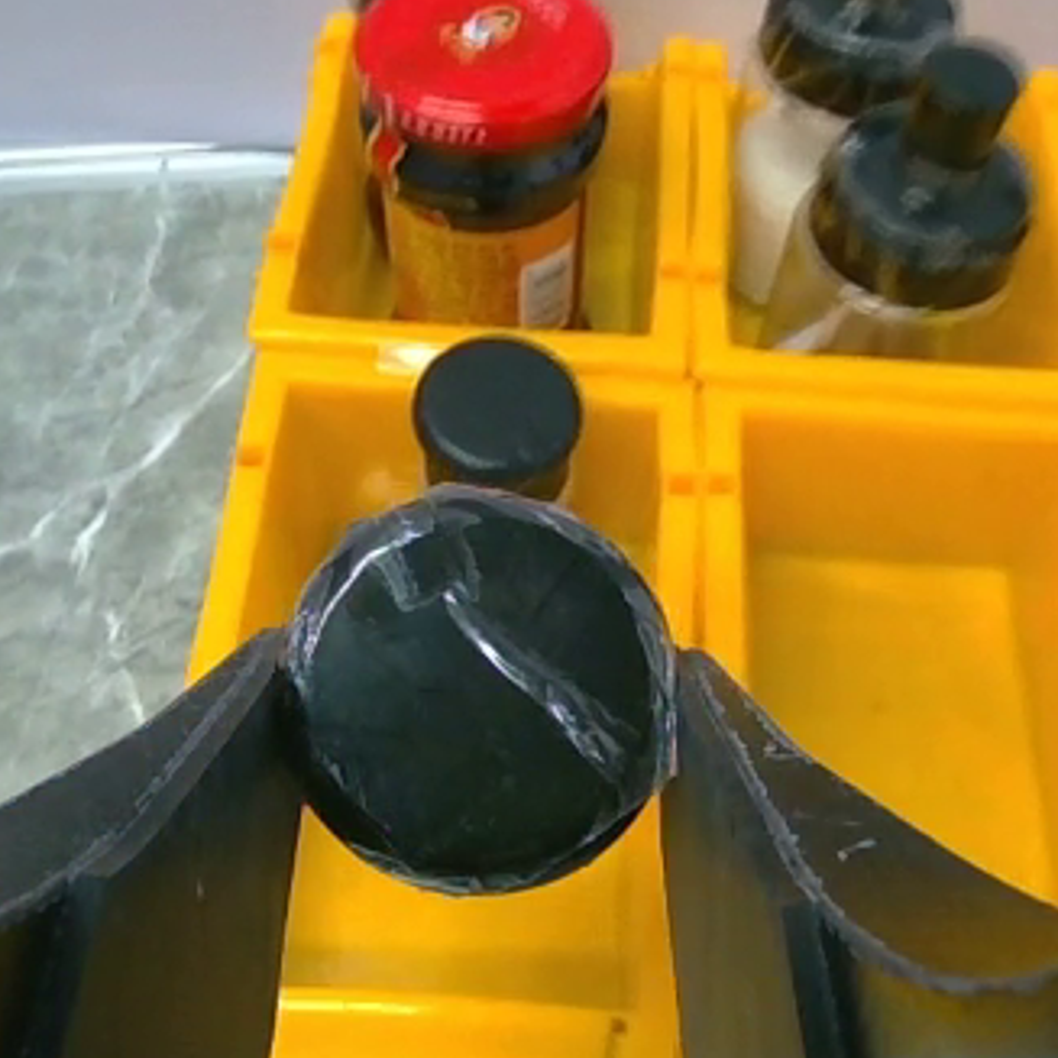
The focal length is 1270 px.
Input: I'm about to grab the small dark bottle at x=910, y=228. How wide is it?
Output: 0.055 m
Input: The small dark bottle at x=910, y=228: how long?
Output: 0.083 m
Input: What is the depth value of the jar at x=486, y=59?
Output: 0.312 m
